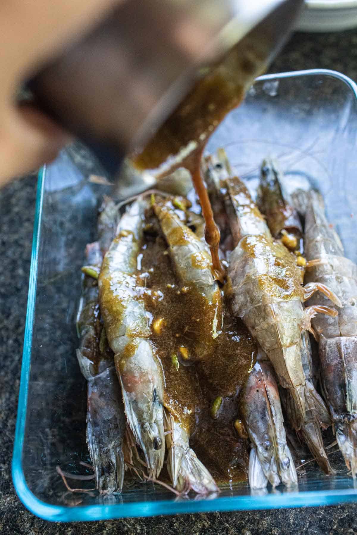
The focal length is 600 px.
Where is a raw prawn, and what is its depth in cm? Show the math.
Position in the image: (292, 240)
Edges: (271, 160), (326, 473)
Size in pixels = √((326 - 271)² + (473 - 160)²) = 318 px
Real size ≈ 14.5 cm
Depth = focal length × real size / size in pixels = 600 × 14.5 / 318 = 27.4 cm
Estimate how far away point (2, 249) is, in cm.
28.9
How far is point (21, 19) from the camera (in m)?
0.145
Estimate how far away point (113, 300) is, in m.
0.240
